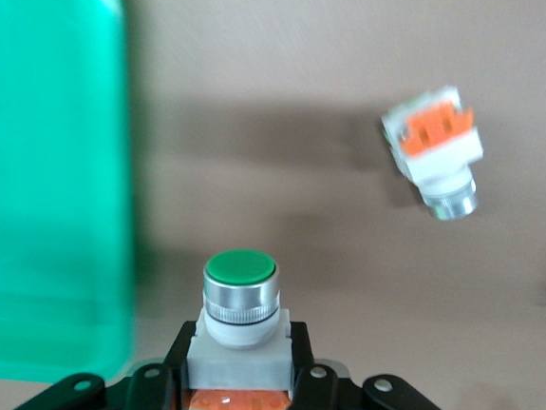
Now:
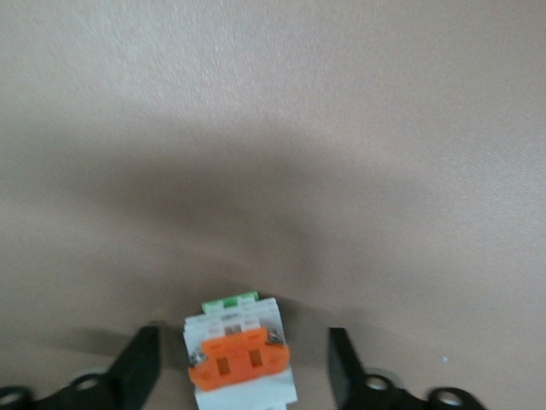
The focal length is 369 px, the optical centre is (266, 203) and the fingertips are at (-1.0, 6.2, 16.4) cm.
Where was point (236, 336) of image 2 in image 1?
[431, 109]
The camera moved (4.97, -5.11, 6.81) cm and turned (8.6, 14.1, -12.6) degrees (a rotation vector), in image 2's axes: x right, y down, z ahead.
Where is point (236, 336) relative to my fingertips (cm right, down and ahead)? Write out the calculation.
Match in image 1: (431, 109)
Lens distortion: small
With the camera's turn undone = (431, 109) rotated by (-8.6, -14.1, 12.6) degrees = (338, 196)
Shift in y = 196 − 336 = -140 px
Pixels from centre = 196 − 203 = -7 px
Depth = (focal length × move down − pixels from centre × move ahead) / shift = (369 × (-5.11) − (-7) × 6.81) / (-140) = (-1885.59 − (-47.67)) / (-140) = -1837.92 / (-140) = 13.1 cm
Right of the camera = (x − centre x) × depth / focal length = (236 − 266) × 13.1 / 369 = -1.1 cm
Down from the camera = (y − centre y) × depth / focal length = (336 − 203) × 13.1 / 369 = 4.7 cm
From the fingertips = (right, down, depth) − fingertips = (-1.1, 4.7, 13.1) − (-1.0, 6.2, 16.4) = (-0.1, -1.5, -3.3) cm
Would the fingertips close on that exact spot? maybe
